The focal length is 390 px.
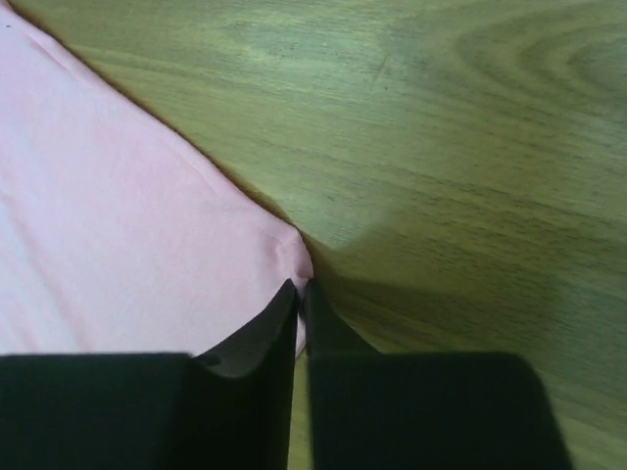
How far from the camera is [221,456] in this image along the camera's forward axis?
62mm

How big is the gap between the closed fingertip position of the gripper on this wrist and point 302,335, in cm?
2.2

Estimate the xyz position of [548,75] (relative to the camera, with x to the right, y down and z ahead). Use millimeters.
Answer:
(61, -42, 100)

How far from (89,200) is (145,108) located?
68mm

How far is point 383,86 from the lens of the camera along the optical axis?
0.392 ft

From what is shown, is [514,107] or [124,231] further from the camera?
[124,231]

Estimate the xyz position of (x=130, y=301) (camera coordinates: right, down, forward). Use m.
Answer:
(-0.102, 0.035, 0.212)

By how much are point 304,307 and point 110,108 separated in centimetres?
12.7

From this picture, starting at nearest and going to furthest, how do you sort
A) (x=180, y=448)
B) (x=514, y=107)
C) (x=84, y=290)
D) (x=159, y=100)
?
(x=180, y=448) → (x=514, y=107) → (x=159, y=100) → (x=84, y=290)

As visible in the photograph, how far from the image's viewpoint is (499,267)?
120mm

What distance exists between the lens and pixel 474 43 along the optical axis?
0.10 m

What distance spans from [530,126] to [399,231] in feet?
0.16

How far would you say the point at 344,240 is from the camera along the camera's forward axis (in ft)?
0.47

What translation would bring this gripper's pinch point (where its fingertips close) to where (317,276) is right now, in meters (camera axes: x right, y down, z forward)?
(0.006, -0.004, 0.002)

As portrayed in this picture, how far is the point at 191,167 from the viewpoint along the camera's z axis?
16.3 cm

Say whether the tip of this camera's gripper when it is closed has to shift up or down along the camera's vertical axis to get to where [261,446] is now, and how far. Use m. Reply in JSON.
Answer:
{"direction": "down", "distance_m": 0.028}

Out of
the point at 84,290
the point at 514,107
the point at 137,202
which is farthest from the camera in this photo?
the point at 84,290

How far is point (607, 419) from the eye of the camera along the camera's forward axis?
31 millimetres

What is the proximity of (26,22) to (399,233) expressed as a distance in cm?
20.1

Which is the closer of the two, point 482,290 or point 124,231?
point 482,290

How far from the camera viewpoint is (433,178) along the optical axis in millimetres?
121

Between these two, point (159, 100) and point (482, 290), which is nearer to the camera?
point (482, 290)

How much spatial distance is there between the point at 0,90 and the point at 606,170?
27.8 centimetres

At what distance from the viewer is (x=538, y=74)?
10.1 centimetres

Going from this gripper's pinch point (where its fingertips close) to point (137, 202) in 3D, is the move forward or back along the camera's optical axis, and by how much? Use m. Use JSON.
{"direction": "forward", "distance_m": 0.036}

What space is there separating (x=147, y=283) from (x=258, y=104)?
0.12 metres

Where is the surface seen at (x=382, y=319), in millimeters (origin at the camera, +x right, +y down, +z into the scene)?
(25, 31, 144)
